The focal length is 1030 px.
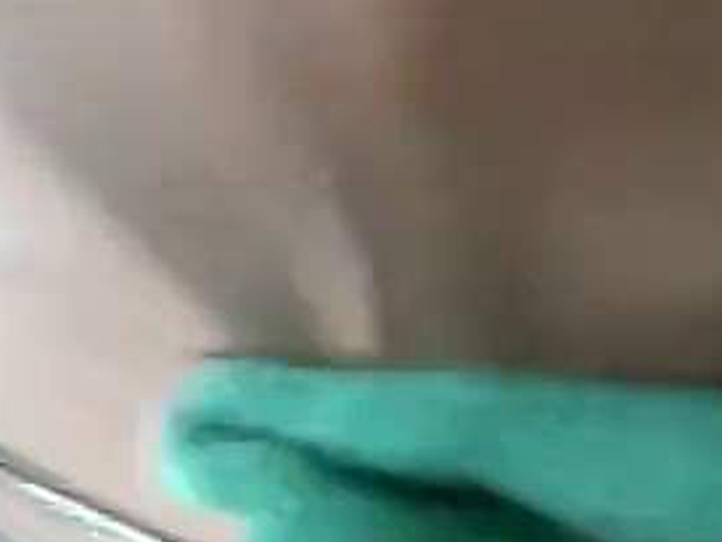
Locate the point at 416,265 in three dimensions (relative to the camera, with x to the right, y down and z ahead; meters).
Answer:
(0.005, -0.001, 0.095)

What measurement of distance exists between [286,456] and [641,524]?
0.154 ft

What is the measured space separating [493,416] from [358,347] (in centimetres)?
1.8

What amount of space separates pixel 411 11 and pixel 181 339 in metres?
0.082

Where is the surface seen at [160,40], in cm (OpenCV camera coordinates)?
(-1.5, -1.7, 7.7)

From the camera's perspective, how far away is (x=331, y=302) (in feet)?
0.359

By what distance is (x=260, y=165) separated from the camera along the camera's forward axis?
0.089m

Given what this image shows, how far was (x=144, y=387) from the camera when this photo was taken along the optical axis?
167mm

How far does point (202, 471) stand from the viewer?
146mm

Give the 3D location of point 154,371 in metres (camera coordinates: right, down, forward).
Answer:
(-0.031, 0.015, 0.156)

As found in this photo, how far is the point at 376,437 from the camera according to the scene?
0.387 ft

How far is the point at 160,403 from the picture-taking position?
17.1cm

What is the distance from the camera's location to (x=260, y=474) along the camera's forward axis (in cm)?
13.8

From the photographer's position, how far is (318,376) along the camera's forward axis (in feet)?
0.389

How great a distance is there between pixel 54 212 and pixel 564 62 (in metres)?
0.071

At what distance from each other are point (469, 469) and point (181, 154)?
46 millimetres

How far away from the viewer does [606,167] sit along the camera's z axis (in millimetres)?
71
